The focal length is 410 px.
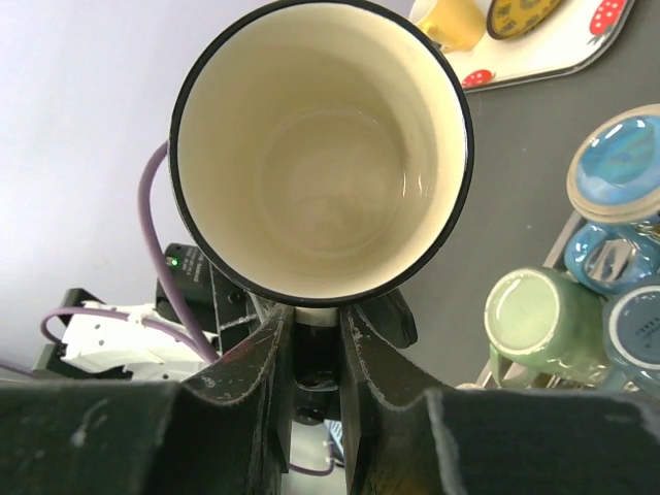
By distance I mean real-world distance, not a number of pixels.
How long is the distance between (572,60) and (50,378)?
0.66 meters

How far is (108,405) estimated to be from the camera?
0.03 metres

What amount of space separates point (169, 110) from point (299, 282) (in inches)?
27.05

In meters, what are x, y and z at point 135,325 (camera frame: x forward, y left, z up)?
(0.392, 0.190, -0.073)

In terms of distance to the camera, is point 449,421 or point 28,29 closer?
point 449,421

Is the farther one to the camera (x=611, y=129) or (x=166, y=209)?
(x=166, y=209)

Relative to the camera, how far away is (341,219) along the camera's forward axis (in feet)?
0.51

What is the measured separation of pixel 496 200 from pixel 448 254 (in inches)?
3.83

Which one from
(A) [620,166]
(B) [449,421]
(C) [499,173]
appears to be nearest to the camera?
(B) [449,421]

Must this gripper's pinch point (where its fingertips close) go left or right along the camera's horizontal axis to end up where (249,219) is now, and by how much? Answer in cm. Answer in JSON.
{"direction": "left", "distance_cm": 2.6}

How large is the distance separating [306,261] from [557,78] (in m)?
0.48

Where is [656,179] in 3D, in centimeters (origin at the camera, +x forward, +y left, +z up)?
(24.0, -19.7, 4.3)

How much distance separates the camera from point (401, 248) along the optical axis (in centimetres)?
13.6

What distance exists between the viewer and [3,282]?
692mm

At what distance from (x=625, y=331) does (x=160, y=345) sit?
36.9 cm

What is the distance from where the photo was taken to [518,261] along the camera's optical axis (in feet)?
1.49

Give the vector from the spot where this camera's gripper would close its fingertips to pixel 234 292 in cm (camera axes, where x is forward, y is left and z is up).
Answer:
(9.0, 5.3, -0.4)

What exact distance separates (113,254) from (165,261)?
0.52m

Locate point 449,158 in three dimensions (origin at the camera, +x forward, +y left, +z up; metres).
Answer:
(0.125, -0.037, 0.029)

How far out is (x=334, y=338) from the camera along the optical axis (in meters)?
0.14

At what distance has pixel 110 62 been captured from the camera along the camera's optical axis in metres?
0.66

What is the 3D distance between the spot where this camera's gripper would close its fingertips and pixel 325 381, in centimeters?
2.7

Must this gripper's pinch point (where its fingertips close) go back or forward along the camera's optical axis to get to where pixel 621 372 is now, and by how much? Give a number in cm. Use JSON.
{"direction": "forward", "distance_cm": 10.5}

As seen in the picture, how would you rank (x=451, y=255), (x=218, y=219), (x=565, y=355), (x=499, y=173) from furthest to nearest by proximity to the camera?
(x=451, y=255)
(x=499, y=173)
(x=565, y=355)
(x=218, y=219)

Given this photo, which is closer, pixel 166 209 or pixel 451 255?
pixel 451 255

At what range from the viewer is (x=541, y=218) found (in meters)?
0.44

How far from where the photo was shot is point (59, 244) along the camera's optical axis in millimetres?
705
